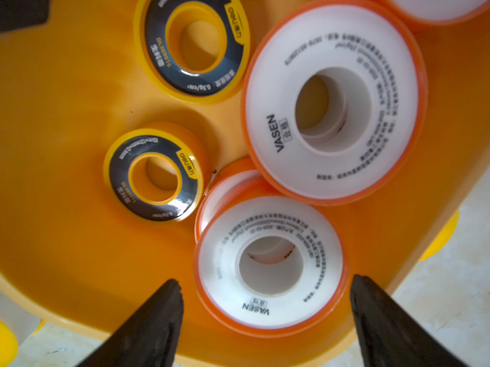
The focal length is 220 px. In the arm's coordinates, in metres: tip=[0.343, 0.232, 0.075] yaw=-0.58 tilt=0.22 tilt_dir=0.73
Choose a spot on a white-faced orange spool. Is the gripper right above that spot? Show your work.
White-faced orange spool: pixel (269, 300)
Going straight down, the gripper lands at: (268, 277)
Error right in the picture ~ 0.001 m
Error up in the picture ~ -0.014 m
Picture right, in the arm's axes = (cos(yaw), sin(yaw)) = (cos(-0.58), sin(-0.58)) = (0.836, -0.548)
Picture up, in the arm's axes = (-sin(yaw), cos(yaw)) = (0.548, 0.836)
Move = error right * picture right + error up * picture up = 0.001 * (0.836, -0.548) + (-0.014) * (0.548, 0.836) = (-0.007, -0.012) m
Goal = tip + move = (0.343, 0.232) + (-0.007, -0.012) = (0.336, 0.220) m
Length of the move = sqrt((-0.007)**2 + (-0.012)**2) = 0.014 m
Lined up (within 0.02 m)? 0.014 < 0.02, so yes
